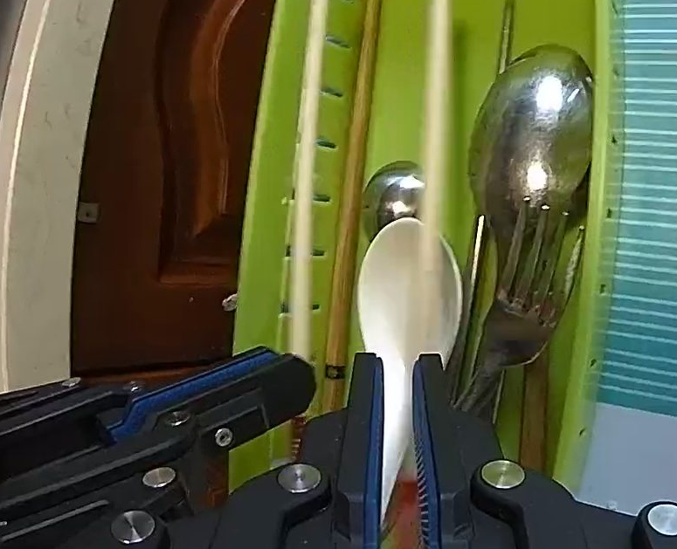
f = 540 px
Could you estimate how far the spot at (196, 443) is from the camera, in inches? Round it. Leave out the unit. 5
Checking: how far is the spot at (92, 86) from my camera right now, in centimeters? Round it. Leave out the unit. 25
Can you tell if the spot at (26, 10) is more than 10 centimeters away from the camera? yes
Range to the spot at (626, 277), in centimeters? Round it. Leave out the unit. 14
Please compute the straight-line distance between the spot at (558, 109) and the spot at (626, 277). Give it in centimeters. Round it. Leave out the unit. 5
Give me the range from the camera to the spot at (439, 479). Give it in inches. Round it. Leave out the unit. 3
